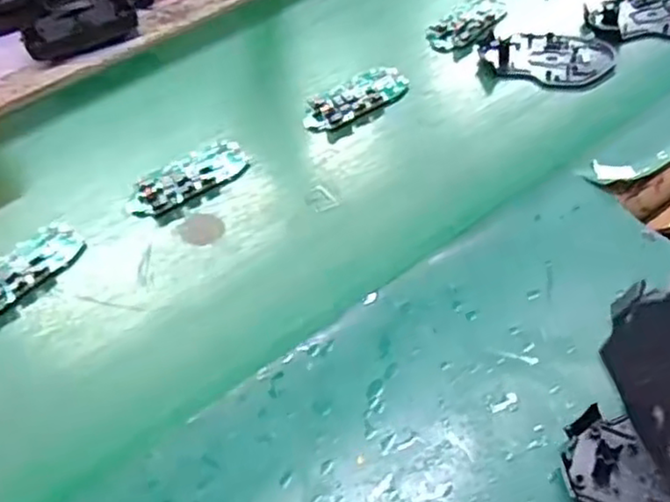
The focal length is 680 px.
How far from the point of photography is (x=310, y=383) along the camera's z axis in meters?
0.415

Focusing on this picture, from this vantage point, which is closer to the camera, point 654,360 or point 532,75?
point 654,360

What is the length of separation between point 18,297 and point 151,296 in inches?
3.80

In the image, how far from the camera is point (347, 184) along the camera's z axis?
52.7cm

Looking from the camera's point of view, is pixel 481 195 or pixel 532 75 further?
pixel 532 75

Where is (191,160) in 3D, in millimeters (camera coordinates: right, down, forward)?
(-116, -74, 563)

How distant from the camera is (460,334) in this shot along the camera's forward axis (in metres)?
0.421

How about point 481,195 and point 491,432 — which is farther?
point 481,195

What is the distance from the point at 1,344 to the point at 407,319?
0.909 feet

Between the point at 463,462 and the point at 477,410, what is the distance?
3.2cm

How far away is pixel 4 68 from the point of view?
71.1cm

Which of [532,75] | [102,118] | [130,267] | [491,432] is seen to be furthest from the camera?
[102,118]

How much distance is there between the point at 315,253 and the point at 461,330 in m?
0.116

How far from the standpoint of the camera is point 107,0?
70.9 cm

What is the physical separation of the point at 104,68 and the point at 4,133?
0.118m

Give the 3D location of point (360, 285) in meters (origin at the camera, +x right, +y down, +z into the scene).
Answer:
(0.017, 0.023, 0.452)

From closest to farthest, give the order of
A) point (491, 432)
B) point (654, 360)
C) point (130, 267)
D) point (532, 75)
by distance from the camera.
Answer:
point (654, 360)
point (491, 432)
point (130, 267)
point (532, 75)

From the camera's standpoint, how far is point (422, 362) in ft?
1.353

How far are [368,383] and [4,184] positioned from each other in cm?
39.7

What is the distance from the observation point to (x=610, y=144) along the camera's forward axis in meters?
0.515

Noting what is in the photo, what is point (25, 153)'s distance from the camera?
0.637 m

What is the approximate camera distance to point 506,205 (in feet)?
1.576

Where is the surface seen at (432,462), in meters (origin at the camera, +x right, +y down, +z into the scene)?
(0.054, 0.116, 0.372)
